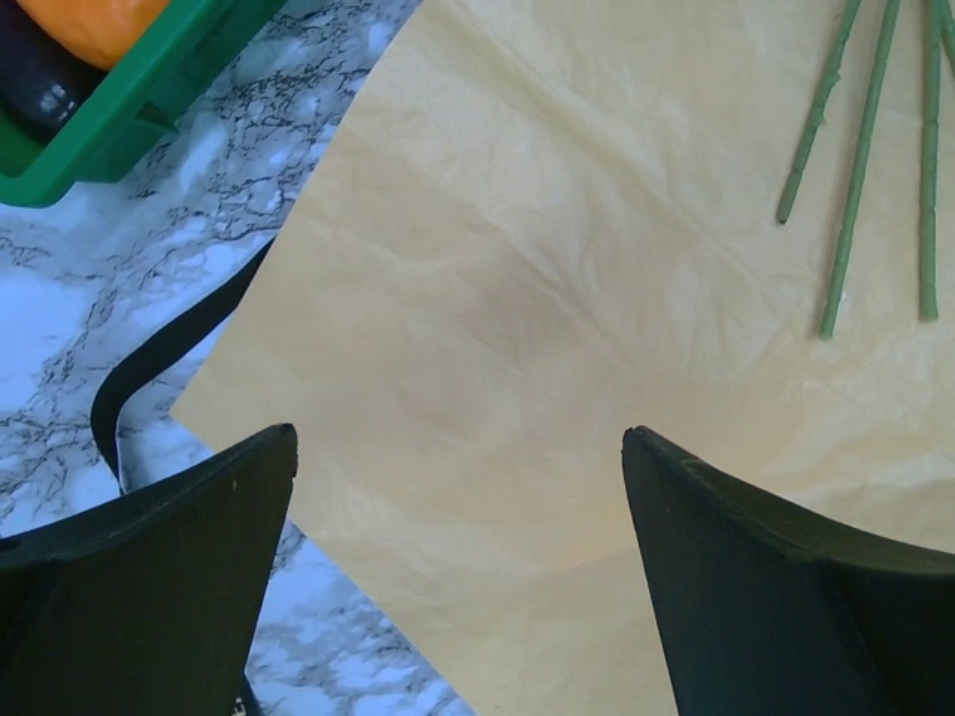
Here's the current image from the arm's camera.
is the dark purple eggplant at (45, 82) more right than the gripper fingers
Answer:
No
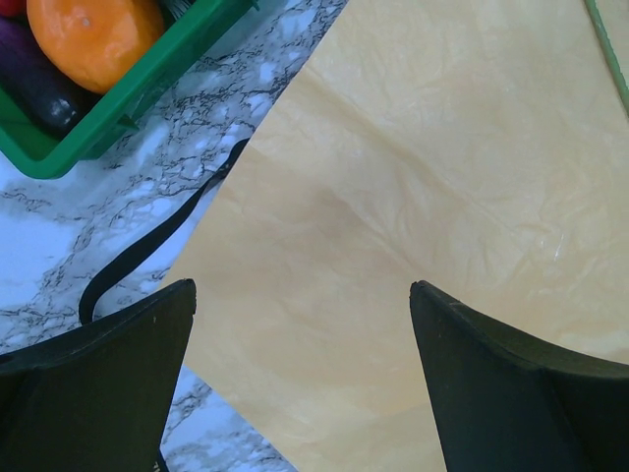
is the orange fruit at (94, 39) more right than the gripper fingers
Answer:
No
